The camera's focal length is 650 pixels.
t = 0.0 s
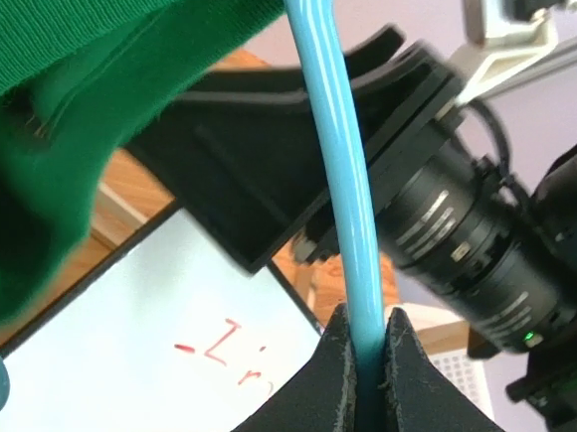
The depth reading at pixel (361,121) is 0.22 m.
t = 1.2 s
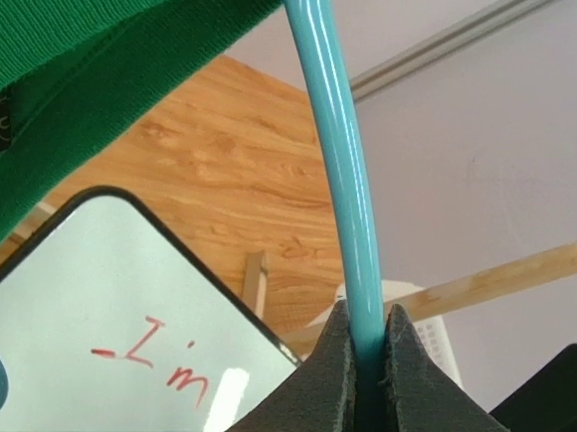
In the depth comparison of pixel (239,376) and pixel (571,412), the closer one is pixel (571,412).
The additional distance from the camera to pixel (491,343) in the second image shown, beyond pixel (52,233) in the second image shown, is 0.54 m.
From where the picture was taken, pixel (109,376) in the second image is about 0.37 m away.
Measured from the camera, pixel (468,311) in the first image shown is 0.27 m away.
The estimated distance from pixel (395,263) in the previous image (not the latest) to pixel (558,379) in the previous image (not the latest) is 0.09 m.
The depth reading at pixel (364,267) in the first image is 0.11 m.
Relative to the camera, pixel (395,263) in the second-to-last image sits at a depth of 0.27 m.
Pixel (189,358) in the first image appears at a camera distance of 0.38 m.
